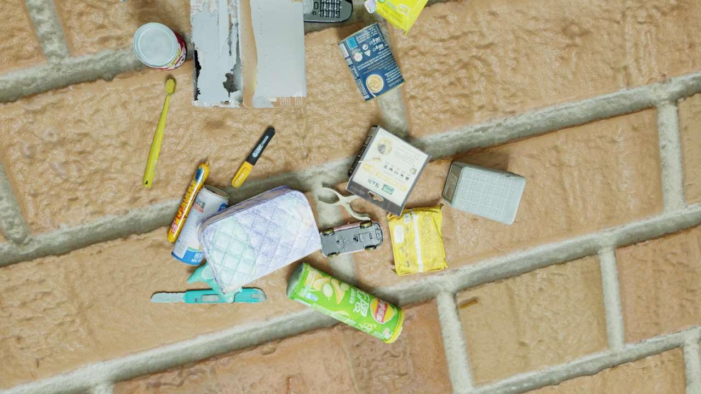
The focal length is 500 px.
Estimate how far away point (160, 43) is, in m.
0.753
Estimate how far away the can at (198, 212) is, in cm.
87.1
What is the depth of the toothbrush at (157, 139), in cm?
84.8
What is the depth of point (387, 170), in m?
0.867
